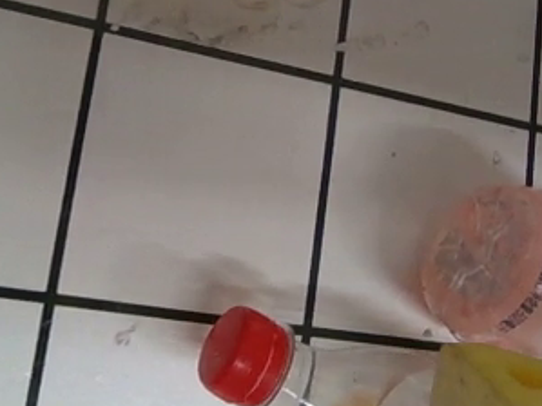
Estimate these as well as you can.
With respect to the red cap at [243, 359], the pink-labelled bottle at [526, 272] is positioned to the right in the frame.
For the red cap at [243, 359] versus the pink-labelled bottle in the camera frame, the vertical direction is down.
